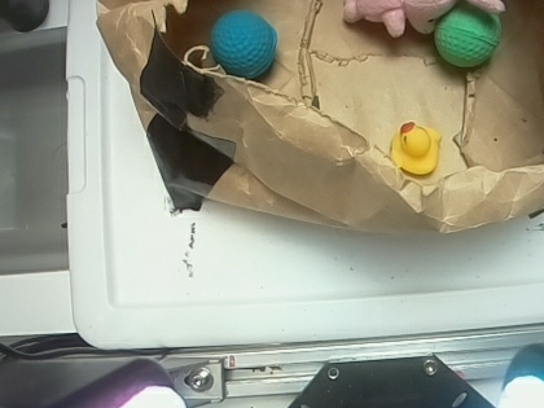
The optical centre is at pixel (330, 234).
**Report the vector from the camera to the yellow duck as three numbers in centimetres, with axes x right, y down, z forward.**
[5.4, -5.4, 26.7]

